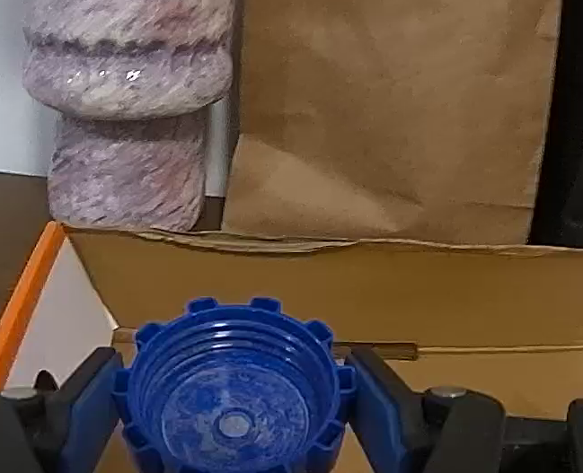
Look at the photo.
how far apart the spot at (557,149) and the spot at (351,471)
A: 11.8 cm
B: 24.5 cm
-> B
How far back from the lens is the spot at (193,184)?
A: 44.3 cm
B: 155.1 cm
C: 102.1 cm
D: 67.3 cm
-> A
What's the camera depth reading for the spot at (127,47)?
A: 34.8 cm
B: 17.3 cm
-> A
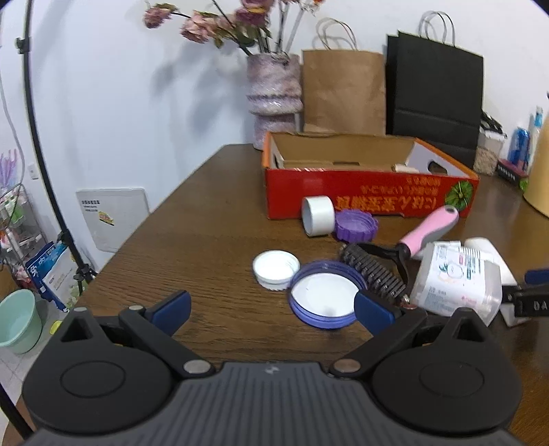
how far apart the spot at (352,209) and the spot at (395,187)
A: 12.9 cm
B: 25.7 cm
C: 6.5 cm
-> C
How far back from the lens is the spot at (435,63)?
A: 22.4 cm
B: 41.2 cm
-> B
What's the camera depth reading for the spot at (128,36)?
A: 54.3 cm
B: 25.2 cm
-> A
